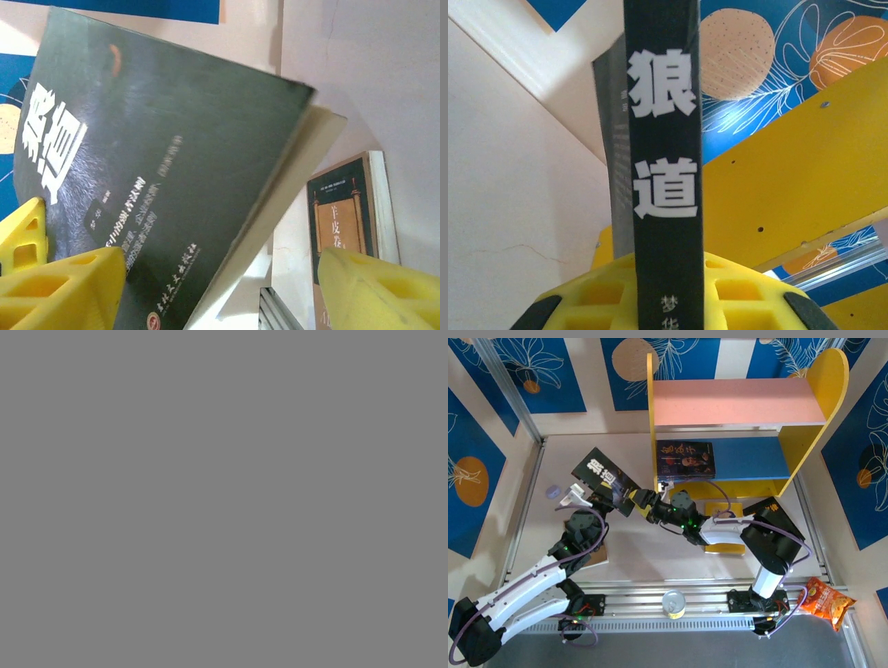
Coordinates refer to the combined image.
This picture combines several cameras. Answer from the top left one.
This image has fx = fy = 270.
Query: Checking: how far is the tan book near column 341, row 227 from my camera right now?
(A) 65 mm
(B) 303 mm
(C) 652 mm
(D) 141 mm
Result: B
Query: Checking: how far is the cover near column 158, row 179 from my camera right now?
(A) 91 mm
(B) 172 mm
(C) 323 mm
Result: A
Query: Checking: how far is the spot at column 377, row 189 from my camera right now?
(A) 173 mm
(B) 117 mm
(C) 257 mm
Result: C
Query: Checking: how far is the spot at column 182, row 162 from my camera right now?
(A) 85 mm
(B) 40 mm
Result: A
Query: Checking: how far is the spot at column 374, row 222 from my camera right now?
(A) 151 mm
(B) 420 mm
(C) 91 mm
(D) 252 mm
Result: D
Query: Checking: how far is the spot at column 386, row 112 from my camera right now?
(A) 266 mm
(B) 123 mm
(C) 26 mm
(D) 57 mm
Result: A
